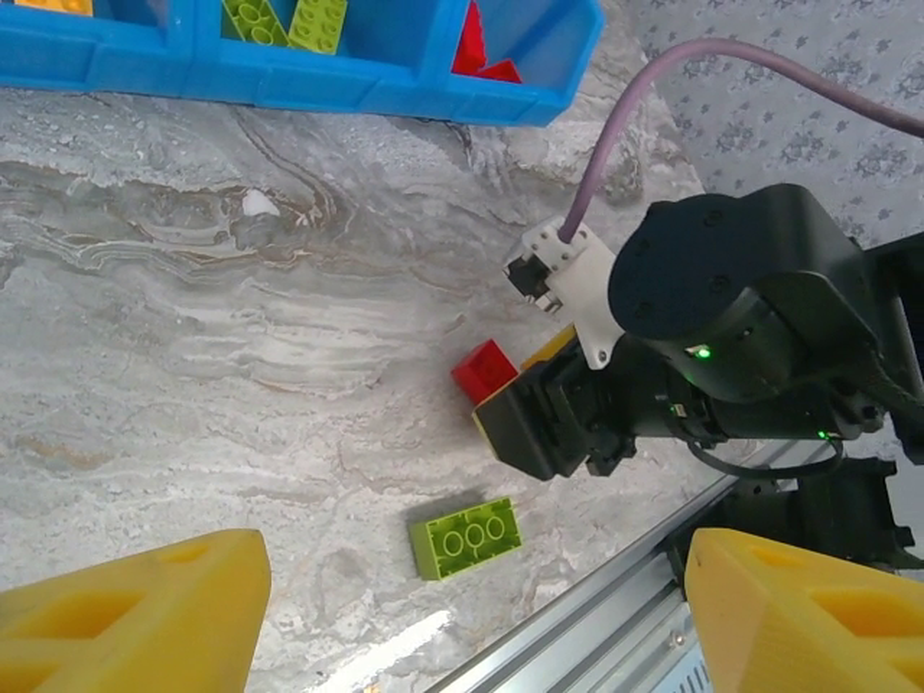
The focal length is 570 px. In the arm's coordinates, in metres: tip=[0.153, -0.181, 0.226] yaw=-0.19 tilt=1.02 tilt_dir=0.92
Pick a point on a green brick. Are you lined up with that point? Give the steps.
Green brick: at (465, 539)
Spot straight below the gripper: (193, 585)
Error right in the image ~ 0.136 m
Error up in the image ~ 0.027 m
Image right, in the arm's axes = (cos(yaw), sin(yaw)) = (cos(-0.19), sin(-0.19)) = (0.982, -0.189)
Image up, in the arm's axes = (-sin(yaw), cos(yaw)) = (0.189, 0.982)
Move = error right * image right + error up * image up = 0.136 * (0.982, -0.189) + 0.027 * (0.189, 0.982) = (0.139, 0.001) m
New position = tip + move = (0.153, -0.181) + (0.139, 0.001) = (0.292, -0.180) m
Length of the move = sqrt(0.139**2 + 0.001**2) = 0.139 m
Lined up (within 0.02 m)? 0.139 >= 0.02, so no
